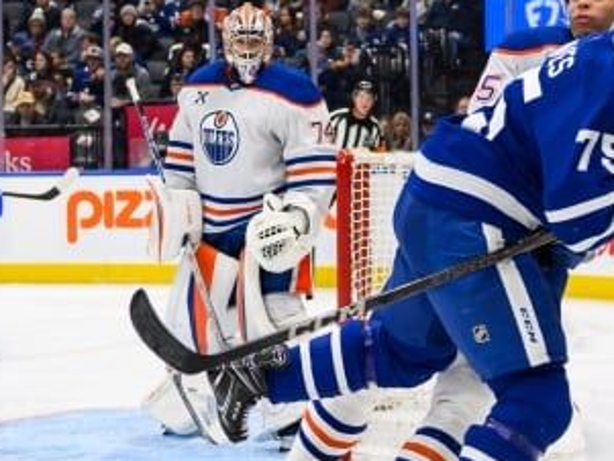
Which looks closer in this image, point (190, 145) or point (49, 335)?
point (190, 145)

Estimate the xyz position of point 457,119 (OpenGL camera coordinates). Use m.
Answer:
(0.27, 0.20, -6.24)

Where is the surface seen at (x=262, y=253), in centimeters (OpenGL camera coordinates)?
(-10, -5, -748)

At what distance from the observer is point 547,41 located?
338 inches

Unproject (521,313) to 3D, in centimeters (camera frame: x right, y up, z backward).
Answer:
(36, -14, -575)

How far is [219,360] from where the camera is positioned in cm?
644

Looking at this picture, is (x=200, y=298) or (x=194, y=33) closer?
(x=200, y=298)

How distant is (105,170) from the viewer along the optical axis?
70.1 ft

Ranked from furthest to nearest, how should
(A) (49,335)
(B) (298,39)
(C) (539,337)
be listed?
(B) (298,39) > (A) (49,335) > (C) (539,337)

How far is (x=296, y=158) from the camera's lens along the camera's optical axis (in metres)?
9.69

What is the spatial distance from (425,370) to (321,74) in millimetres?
14499

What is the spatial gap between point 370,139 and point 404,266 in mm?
12746

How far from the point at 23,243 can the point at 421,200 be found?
15406 millimetres

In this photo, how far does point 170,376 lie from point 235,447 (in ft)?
1.03

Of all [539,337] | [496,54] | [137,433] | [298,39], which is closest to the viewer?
[539,337]

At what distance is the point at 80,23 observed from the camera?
22.7 m

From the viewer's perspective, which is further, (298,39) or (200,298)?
(298,39)

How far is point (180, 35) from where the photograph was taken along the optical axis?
72.7 ft

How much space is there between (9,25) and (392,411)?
44.5 ft

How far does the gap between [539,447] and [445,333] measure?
503mm

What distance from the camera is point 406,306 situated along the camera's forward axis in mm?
6125

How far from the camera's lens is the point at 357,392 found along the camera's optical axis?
6286 mm

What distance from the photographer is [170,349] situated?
256 inches
